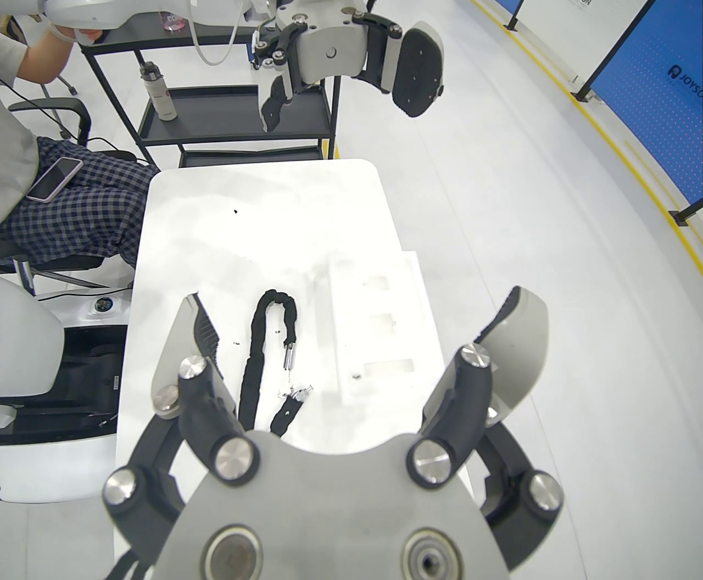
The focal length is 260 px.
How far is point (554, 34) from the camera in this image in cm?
218.5

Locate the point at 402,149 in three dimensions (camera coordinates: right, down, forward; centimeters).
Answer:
(36.3, -82.2, 160.8)

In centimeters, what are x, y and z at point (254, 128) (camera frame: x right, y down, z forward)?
(-35.0, -59.4, 100.2)

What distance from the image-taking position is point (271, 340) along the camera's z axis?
0.519 meters

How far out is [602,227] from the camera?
61.88 inches

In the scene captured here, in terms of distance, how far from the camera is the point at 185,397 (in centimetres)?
7.4

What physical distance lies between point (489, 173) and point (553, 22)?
83.74 inches

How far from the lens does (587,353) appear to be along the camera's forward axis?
1.214m

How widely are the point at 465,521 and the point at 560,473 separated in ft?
4.827

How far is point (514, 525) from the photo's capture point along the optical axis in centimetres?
5.6

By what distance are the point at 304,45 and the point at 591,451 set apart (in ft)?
5.429

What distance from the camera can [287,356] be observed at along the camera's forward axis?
1.663 ft

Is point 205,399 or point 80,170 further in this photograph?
point 80,170

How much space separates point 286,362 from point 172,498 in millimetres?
453

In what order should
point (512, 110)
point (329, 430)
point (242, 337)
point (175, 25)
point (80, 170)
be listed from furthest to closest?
point (512, 110), point (175, 25), point (80, 170), point (242, 337), point (329, 430)

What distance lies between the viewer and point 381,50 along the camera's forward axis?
0.188m

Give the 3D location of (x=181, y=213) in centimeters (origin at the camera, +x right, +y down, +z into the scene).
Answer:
(-38.6, -16.0, 61.2)

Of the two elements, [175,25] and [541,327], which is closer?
[541,327]

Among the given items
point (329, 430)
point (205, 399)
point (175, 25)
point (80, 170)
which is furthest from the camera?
point (175, 25)

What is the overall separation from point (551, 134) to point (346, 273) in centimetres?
236.2

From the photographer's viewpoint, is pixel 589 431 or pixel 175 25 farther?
pixel 589 431

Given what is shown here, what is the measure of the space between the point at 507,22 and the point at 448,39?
40.09 inches

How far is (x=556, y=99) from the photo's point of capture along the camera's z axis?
212.8 cm
